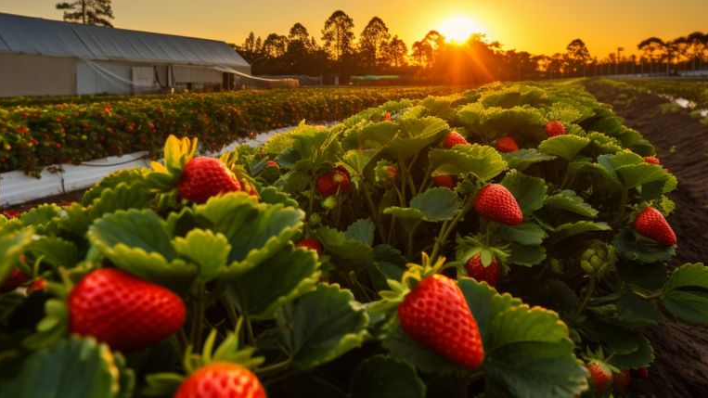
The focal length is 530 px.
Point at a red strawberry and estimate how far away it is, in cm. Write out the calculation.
Location: (124, 310)
Edge pixels: (67, 301), (184, 320)
Size in pixels = sqrt((184 - 67)^2 + (320 - 301)^2) = 119 px
True size: about 4.4 cm
Depth = focal length * true size / size in pixels = 530 * 4.4 / 119 = 19.6 cm
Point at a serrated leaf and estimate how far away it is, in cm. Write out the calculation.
Location: (321, 326)
Edge pixels: (286, 346), (359, 305)
Size in pixels = sqrt((359 - 286)^2 + (346 - 305)^2) = 84 px
True size: about 3.8 cm
Depth = focal length * true size / size in pixels = 530 * 3.8 / 84 = 24.0 cm
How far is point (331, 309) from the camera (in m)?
0.244
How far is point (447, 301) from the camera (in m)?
0.246
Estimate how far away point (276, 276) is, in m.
0.238
